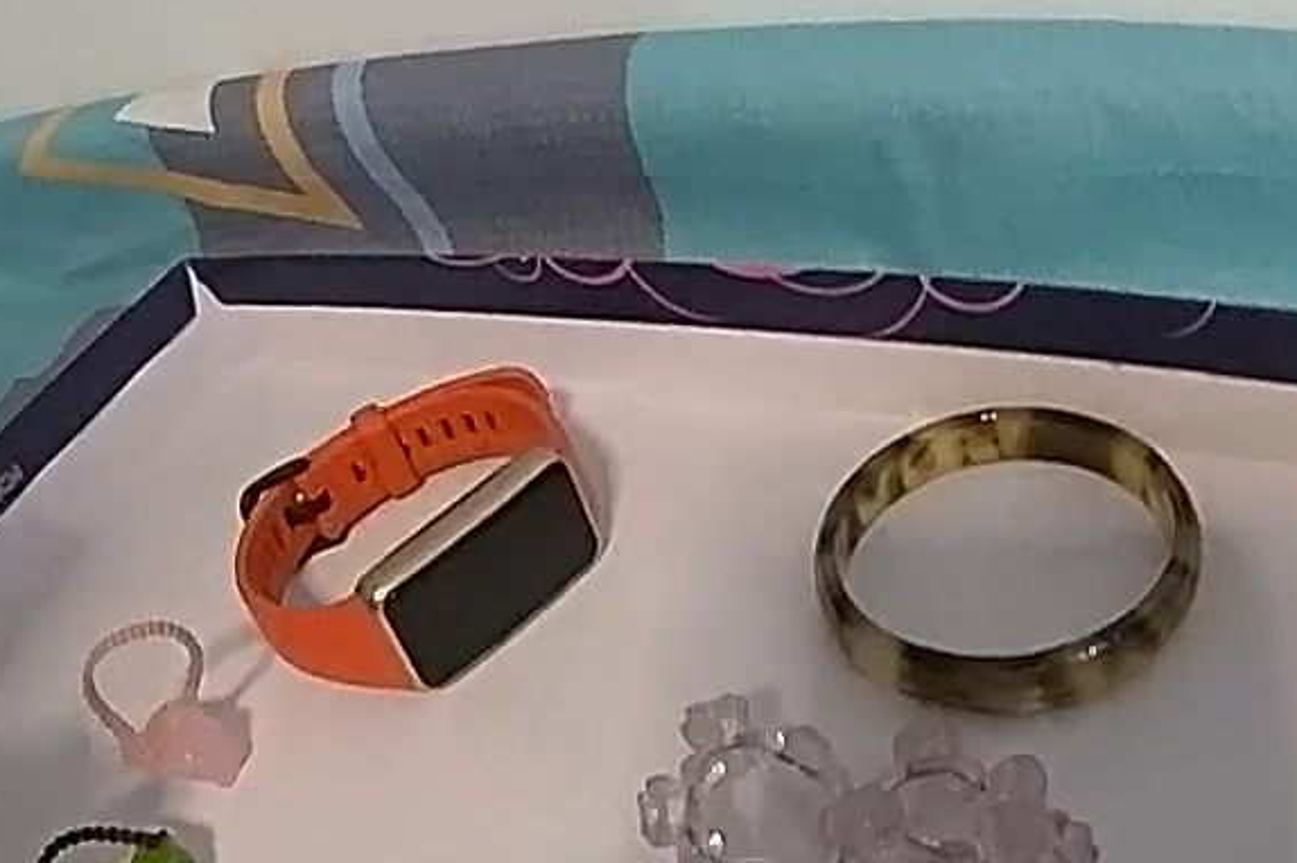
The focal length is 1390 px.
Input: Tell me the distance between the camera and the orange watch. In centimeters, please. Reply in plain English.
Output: Along the camera's viewing axis, the orange watch is 22.9 cm out.
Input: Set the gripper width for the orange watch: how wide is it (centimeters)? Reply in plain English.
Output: Side to side, the width of the orange watch is about 6.3 cm.
